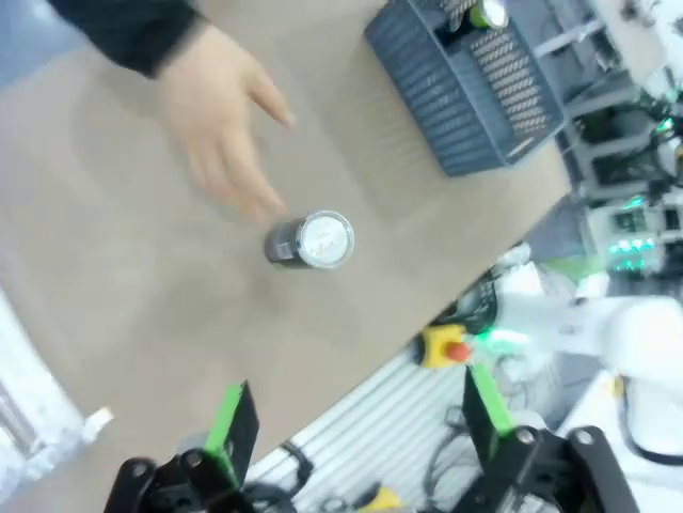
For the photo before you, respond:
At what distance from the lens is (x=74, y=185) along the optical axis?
0.361 metres

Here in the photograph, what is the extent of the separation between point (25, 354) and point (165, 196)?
0.257m

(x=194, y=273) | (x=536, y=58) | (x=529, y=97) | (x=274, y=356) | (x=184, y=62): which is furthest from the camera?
(x=529, y=97)

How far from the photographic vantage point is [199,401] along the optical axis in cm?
43.0

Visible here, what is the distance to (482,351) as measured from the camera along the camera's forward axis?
0.816 metres

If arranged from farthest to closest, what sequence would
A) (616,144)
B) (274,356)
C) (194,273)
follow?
(616,144) → (274,356) → (194,273)

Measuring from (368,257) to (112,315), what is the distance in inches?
13.47

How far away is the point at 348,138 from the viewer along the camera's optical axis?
518 millimetres

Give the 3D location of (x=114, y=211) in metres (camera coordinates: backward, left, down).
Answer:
(-0.385, 0.271, -0.075)

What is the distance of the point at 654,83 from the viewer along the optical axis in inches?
66.12

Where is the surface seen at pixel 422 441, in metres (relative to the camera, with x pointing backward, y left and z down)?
(-0.751, -0.153, 0.347)

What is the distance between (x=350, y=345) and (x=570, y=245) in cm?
239.8

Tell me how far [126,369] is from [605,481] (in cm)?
45.9

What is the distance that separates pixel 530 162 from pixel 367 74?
0.388 metres

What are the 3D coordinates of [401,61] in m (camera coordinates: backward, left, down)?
(-0.504, -0.077, -0.315)

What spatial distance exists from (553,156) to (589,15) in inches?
127.23

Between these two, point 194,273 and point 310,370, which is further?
point 310,370

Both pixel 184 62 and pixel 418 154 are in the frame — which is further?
pixel 418 154

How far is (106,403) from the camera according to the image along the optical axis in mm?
377

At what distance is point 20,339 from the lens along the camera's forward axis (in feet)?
1.063

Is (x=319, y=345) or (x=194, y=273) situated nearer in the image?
(x=194, y=273)

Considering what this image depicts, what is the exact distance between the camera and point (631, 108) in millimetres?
1872

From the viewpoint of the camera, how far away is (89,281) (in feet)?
1.223
